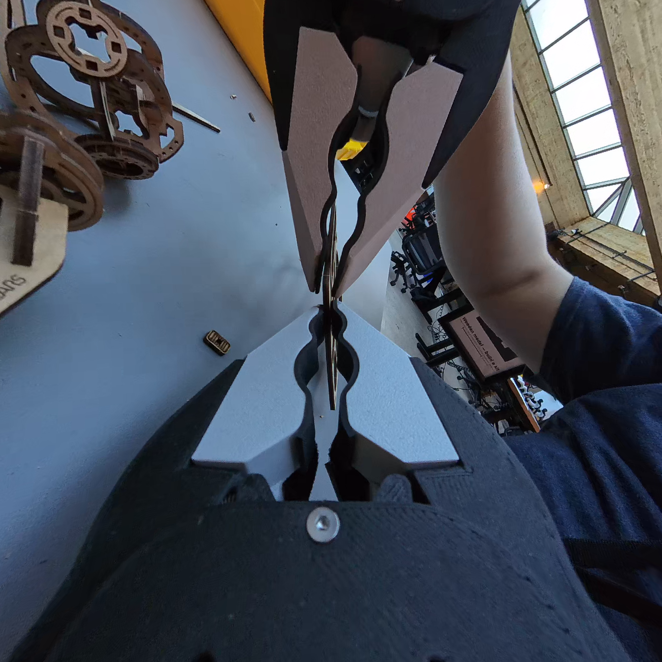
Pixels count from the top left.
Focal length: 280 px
> Which sits further from the lens, the point at [394, 197] or the point at [32, 598]? Reply in plain English.
The point at [394, 197] is more distant.
> If you measured straight from the point at [394, 197] to the point at [313, 11] with a ruler, what would you get? Reply in plain English.
Around 70 mm.
> Say which is nearer to the lens: the point at [28, 371] or the point at [288, 264]. Reply in plain English.
Pretty sure it's the point at [28, 371].
> in the picture how much farther away the point at [148, 160] is than the point at [313, 11]
Reply in plain English.
Around 23 mm, I think.
> Let me know the depth of the point at [299, 322]. Reply in plain English.
Roughly 116 mm from the viewpoint.
> What is the direct line distance between the point at [32, 598] and the point at [299, 322]? Reply in plain English.
Best guess: 103 mm.
